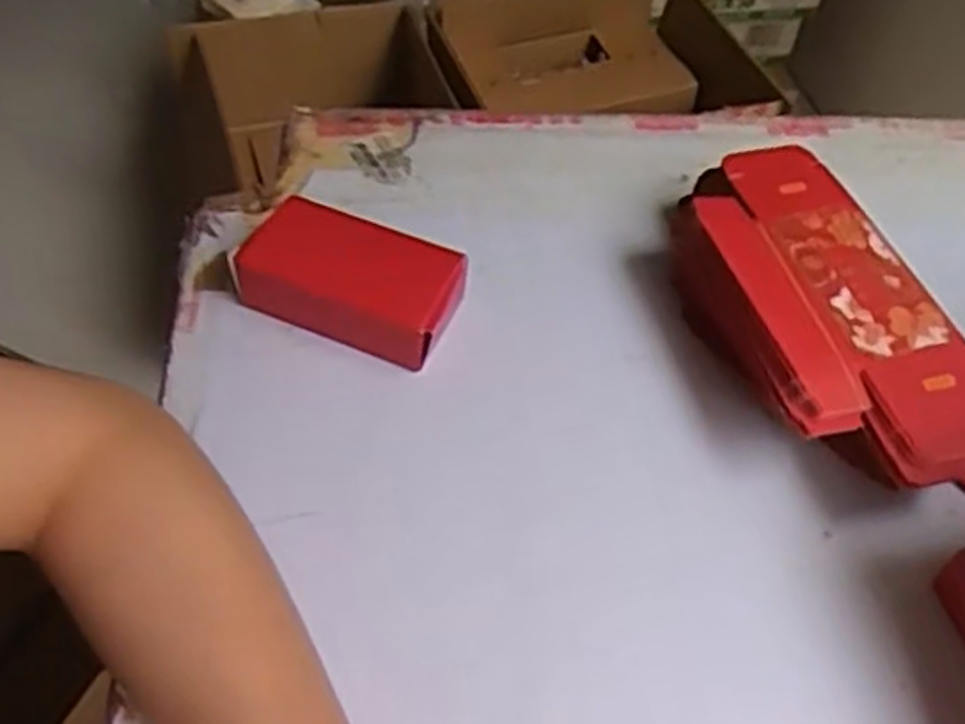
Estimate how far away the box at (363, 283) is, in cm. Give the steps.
Endpoints: (244, 239), (450, 319)
Real size ≈ 10.1 cm
Size in pixels = √((450 - 244)² + (319 - 239)²) = 221 px
Focal length ≈ 990 px
Depth = focal length × real size / size in pixels = 990 × 10.1 / 221 = 45.2 cm
